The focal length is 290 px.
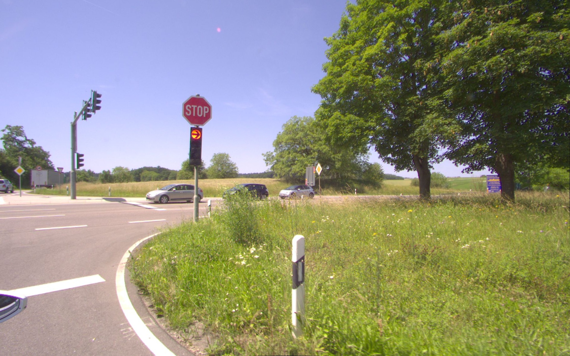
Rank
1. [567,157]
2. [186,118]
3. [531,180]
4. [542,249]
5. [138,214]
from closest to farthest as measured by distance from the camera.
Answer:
[542,249], [186,118], [567,157], [138,214], [531,180]

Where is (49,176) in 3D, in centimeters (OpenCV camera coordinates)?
(-4523, -134, 5581)

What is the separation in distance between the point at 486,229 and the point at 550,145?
5.53 meters

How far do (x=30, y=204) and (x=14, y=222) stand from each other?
27.8ft

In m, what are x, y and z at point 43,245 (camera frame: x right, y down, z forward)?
(-6.03, 1.50, 7.28)

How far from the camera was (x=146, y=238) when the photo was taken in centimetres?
852

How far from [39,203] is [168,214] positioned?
421 inches

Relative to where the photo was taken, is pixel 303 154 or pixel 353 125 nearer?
pixel 353 125

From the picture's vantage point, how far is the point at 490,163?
54.0ft

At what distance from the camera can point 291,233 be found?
7619mm

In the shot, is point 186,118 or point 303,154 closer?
point 186,118

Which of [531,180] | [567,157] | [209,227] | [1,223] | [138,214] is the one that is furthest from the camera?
[531,180]

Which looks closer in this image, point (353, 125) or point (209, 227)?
point (209, 227)

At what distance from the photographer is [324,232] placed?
7105 mm

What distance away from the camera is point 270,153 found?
53586mm

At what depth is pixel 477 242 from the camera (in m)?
5.82

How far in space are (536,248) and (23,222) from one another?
15.6m

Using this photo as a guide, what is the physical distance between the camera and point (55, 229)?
9.99 m

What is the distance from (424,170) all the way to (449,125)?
162 inches

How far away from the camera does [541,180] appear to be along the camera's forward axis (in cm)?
3616

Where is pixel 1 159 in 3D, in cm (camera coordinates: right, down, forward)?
(-7194, -595, 7386)

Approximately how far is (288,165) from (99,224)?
130ft

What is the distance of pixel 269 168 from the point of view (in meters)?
54.6
